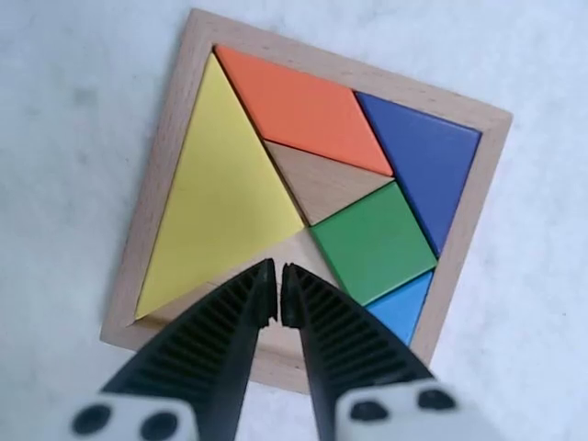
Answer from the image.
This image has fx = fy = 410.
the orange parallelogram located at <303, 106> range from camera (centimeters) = 15
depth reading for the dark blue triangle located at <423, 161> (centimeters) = 15
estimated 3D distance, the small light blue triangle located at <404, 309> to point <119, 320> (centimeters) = 11
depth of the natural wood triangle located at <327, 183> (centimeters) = 15
